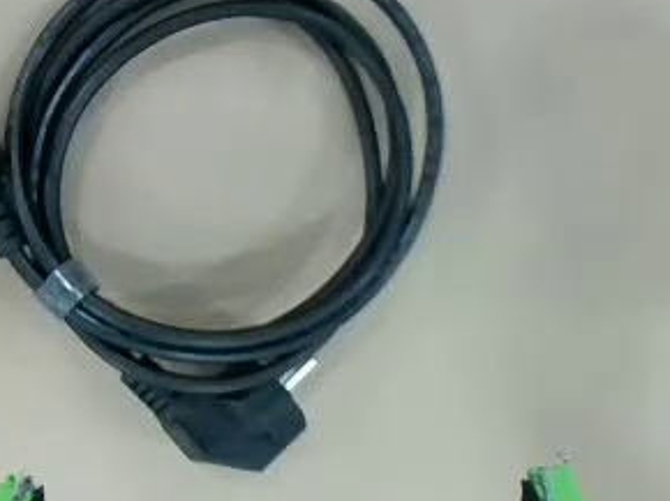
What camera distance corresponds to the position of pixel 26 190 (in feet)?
0.848

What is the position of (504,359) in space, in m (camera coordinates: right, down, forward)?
(0.072, 0.046, 0.349)

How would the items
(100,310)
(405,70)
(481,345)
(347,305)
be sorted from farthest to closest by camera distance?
(481,345), (405,70), (347,305), (100,310)

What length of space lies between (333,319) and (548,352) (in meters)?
0.118

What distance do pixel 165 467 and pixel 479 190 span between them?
0.539ft

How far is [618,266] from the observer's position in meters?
0.364

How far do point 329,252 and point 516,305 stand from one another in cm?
8.8

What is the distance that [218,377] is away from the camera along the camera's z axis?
0.278m

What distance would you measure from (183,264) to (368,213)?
0.230ft

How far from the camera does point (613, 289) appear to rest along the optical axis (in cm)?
36.4

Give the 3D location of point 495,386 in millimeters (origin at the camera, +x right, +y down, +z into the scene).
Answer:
(69, 58, 350)

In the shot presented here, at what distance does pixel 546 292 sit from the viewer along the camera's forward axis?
0.352 m

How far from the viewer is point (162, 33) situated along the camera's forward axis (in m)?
0.272

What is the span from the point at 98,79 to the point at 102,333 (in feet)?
0.276

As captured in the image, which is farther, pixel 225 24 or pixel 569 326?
pixel 569 326

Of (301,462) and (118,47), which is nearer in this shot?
(118,47)

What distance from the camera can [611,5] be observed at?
0.344m

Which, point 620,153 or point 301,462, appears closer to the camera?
point 301,462

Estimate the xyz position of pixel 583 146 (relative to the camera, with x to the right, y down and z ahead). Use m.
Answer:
(0.107, -0.045, 0.348)

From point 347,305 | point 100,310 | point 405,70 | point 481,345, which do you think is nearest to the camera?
point 100,310

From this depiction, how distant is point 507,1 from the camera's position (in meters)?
0.326

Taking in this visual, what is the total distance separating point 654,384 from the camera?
383 millimetres
